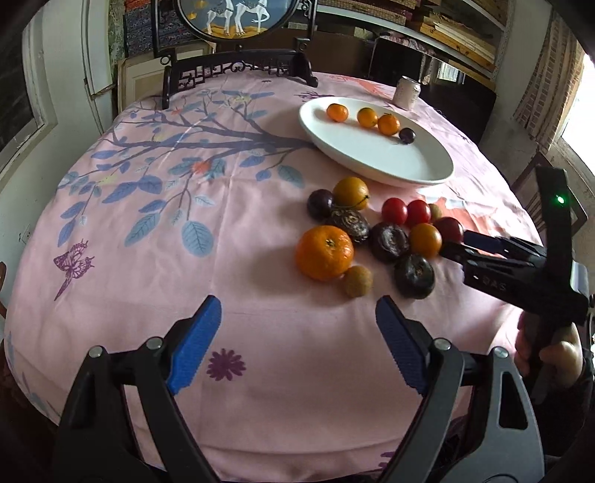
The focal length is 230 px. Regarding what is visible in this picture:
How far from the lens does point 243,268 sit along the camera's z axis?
7.12 inches

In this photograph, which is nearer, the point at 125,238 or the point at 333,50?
the point at 125,238

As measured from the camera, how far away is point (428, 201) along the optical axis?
267 millimetres

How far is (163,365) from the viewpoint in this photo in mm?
61

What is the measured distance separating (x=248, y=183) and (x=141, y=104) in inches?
16.69

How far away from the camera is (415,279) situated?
17.0cm

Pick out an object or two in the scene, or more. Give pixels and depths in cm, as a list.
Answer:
- large ridged orange mandarin [324,253]: 16.3 cm
- pink printed tablecloth [148,297]: 15.1 cm
- small tan round fruit [357,281]: 16.6 cm

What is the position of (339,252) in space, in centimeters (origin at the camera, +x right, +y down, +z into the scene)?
(3.1, 1.3, 16.6)

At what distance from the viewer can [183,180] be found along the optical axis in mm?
236

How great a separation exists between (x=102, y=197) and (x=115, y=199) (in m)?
0.028

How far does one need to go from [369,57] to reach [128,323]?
139.7 centimetres

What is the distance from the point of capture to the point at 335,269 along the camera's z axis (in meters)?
0.164

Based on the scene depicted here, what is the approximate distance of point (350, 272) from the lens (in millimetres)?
171

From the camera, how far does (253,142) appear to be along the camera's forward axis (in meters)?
0.295

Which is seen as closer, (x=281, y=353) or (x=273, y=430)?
(x=273, y=430)

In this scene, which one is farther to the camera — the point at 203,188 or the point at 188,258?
the point at 203,188

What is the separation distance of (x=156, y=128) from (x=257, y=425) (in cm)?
43.7

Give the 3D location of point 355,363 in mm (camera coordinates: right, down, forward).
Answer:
(41, 91, 141)
